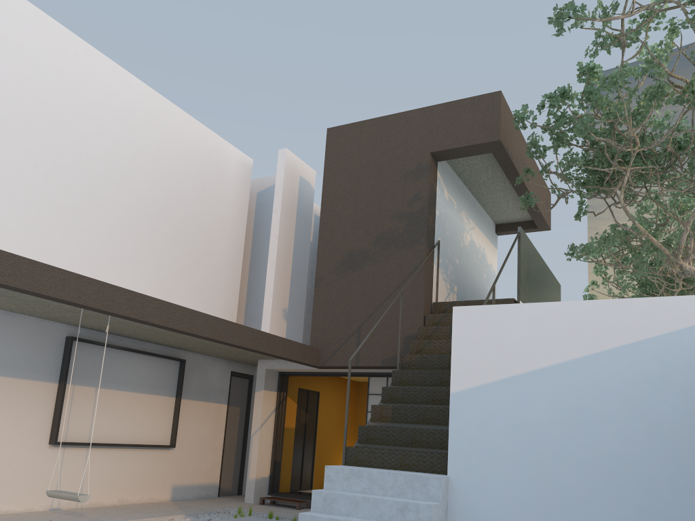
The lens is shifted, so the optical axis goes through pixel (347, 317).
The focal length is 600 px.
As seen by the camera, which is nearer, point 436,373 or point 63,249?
point 436,373

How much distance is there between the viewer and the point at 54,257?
717 cm

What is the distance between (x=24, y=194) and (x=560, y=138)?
20.6 ft

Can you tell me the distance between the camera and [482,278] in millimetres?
10541

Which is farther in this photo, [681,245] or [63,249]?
[63,249]

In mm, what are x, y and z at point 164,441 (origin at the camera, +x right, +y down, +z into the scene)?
(-2615, 1776, 8568)

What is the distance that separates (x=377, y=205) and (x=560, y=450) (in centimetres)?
487

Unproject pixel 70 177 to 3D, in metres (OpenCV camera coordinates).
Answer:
(-3.42, -1.73, 7.40)

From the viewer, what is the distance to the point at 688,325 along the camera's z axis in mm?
4569

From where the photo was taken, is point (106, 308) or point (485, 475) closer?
point (485, 475)

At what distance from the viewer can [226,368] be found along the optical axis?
983 centimetres

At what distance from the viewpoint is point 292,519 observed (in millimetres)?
7741

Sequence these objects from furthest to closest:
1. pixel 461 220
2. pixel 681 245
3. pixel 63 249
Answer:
pixel 461 220 → pixel 63 249 → pixel 681 245

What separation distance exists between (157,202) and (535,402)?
20.1ft

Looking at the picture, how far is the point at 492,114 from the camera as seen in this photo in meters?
8.09

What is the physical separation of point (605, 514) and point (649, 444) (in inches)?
24.8

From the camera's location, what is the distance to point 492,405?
203 inches

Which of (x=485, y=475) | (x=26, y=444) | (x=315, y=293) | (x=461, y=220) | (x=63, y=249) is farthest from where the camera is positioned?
(x=461, y=220)

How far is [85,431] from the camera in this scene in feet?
24.4

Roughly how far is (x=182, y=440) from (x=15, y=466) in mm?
2578

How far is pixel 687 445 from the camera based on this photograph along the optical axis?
441 cm

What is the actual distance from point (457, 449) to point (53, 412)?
4.81 meters

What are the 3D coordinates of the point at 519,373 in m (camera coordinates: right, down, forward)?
(1.46, 0.48, 5.10)
